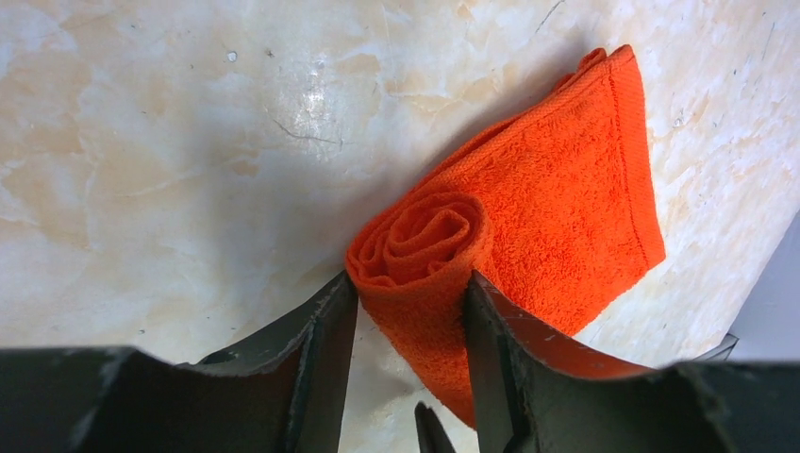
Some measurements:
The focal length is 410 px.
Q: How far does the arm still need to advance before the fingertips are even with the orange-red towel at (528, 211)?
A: Around 3.4 centimetres
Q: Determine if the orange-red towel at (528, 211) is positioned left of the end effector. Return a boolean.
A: False
